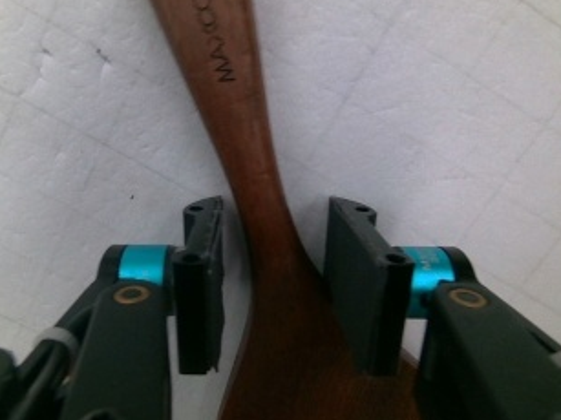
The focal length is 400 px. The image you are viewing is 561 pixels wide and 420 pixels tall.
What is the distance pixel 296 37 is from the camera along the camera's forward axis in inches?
3.72

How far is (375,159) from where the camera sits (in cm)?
10.4

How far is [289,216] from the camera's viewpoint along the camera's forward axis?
0.315 ft

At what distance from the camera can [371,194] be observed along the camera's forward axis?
0.350ft

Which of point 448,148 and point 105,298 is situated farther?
point 448,148

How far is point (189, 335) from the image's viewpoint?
6.5cm

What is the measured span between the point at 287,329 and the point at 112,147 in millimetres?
62

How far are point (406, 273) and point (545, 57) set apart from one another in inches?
2.89

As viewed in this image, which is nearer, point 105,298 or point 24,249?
point 105,298

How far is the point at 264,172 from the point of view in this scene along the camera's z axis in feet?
0.283

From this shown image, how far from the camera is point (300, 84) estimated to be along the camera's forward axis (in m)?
0.097

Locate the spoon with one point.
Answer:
(234, 94)

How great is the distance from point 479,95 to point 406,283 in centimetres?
6.1

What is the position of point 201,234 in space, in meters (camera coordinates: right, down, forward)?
(-0.014, 0.004, 0.071)

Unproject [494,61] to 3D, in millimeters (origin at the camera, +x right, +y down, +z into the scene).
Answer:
(51, -36, 102)

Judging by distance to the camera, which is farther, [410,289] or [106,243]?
[106,243]

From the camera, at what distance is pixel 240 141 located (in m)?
0.083
